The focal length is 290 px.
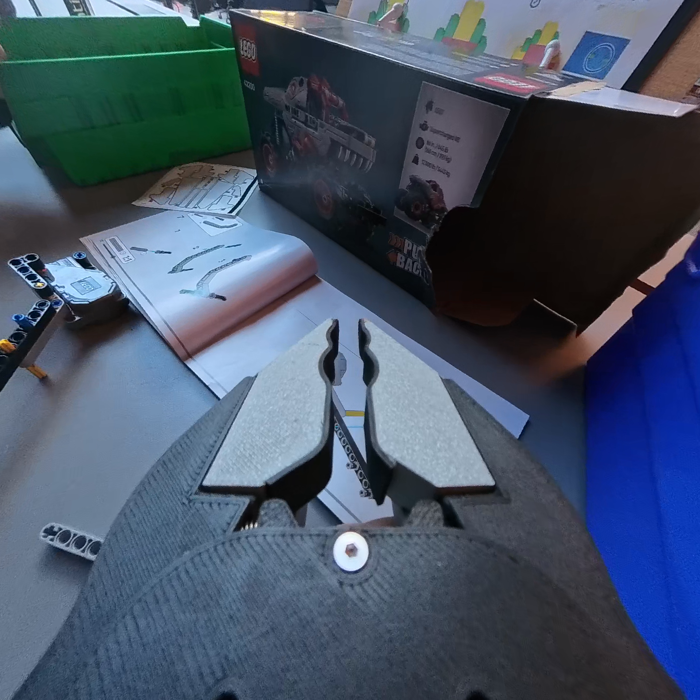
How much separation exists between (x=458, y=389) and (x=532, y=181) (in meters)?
0.185

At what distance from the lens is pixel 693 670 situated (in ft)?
0.282

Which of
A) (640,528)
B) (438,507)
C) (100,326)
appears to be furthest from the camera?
(100,326)

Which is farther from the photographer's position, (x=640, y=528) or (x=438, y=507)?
(x=640, y=528)

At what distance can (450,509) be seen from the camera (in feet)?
0.199

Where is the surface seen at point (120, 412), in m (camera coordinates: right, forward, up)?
(-0.139, 0.177, -0.038)

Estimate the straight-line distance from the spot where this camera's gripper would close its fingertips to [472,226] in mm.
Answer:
151

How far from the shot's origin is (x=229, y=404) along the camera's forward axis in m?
0.085

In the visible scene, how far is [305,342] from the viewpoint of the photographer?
114 millimetres

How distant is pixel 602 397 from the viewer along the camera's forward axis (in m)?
0.187

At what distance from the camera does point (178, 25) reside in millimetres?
423

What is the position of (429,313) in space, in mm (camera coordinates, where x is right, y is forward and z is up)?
(67, 247, 31)

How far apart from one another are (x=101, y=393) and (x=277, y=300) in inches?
5.12

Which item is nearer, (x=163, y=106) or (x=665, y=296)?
(x=665, y=296)

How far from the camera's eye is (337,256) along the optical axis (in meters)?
0.284

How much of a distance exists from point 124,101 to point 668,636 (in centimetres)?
52.1

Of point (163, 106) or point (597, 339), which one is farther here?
point (163, 106)

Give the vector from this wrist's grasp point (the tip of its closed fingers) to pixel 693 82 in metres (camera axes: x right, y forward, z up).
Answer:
(0.226, 0.040, 0.161)

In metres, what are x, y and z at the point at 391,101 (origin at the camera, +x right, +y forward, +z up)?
(0.025, 0.181, 0.153)

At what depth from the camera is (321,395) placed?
0.289 ft

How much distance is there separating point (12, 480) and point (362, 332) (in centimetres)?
19.7

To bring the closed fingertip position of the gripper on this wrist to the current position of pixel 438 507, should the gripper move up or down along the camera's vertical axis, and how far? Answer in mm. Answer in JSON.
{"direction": "down", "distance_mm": 46}

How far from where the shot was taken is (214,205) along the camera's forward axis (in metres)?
0.322

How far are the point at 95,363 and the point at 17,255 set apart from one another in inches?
6.19

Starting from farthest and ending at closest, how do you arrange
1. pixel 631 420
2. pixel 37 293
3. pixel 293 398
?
pixel 37 293 → pixel 631 420 → pixel 293 398

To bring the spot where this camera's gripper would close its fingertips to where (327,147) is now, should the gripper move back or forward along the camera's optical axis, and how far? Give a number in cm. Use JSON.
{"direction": "forward", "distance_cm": 8.5}

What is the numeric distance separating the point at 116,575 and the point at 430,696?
0.169 ft
